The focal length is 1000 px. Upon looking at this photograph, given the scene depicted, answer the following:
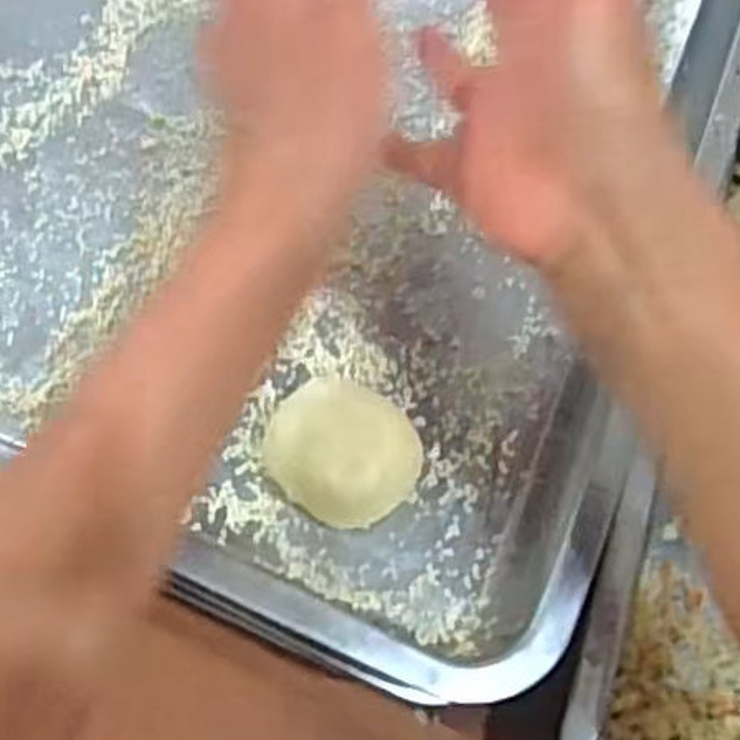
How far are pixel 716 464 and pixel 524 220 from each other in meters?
0.087

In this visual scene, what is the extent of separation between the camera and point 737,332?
0.904 ft

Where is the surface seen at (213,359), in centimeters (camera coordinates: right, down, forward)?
(-4.4, -0.3, 27.2)

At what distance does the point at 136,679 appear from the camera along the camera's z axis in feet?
1.272

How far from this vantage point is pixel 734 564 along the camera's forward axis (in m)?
0.280

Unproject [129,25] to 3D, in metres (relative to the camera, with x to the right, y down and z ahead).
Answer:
(-0.117, -0.167, 0.471)

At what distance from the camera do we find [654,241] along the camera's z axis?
28.2 cm

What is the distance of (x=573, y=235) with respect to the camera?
29.5cm

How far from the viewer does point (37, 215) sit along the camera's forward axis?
417 mm

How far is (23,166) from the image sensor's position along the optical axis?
42.6cm

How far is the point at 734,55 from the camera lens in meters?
0.441

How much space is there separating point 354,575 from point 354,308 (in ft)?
0.366

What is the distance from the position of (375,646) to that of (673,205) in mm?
158

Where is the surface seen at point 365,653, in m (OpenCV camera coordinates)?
(-0.003, 0.088, 0.317)

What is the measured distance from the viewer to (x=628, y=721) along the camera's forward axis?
15.78 inches

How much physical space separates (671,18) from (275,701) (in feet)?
1.189
